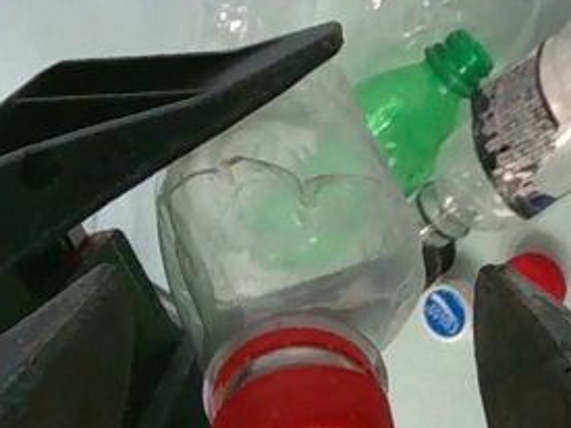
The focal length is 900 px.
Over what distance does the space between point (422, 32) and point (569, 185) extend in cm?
12.7

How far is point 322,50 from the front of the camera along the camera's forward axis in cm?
20.6

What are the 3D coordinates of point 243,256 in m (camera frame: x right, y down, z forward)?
(-0.008, 0.008, 0.172)

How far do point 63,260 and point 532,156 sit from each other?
210 mm

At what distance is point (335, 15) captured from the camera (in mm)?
492

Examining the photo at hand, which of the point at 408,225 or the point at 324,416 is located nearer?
the point at 324,416

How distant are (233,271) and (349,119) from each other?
0.05 metres

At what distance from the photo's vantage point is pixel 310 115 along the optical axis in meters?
0.20

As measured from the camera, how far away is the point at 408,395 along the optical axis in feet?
1.59

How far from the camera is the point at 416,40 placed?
459mm

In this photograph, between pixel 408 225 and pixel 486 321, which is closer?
pixel 486 321

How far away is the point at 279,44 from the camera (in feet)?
0.69

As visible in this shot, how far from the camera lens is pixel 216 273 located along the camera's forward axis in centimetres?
17.5

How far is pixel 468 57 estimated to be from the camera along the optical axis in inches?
16.19

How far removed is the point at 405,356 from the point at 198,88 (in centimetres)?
30.4

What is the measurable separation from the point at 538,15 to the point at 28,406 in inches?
14.43

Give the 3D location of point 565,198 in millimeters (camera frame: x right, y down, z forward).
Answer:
(131, -7, 414)

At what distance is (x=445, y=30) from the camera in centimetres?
44.7

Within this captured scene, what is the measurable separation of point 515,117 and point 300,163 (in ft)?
0.68

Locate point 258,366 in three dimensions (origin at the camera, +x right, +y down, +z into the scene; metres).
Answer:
(-0.004, 0.025, 0.146)

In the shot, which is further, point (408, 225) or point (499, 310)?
point (408, 225)
